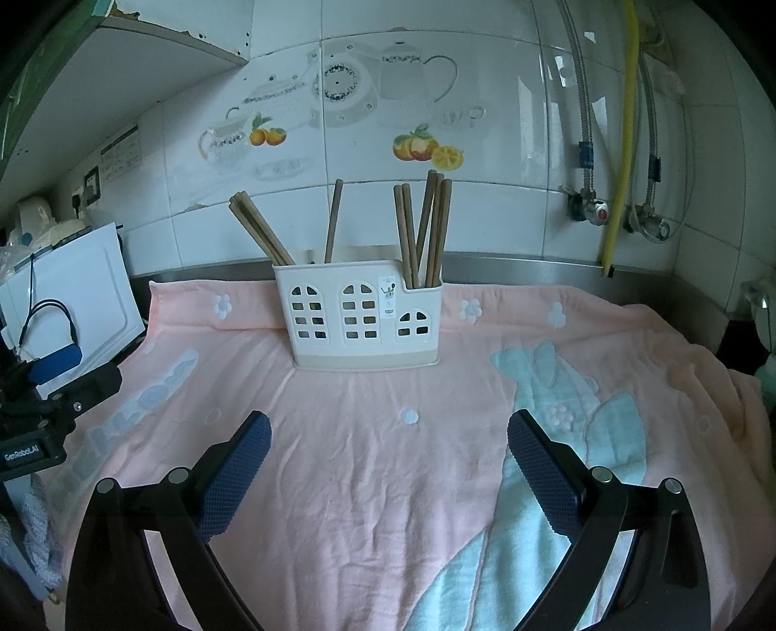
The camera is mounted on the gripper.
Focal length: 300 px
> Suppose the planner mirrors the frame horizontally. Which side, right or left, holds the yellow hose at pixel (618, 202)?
left
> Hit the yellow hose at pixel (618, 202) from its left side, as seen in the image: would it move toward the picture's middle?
no
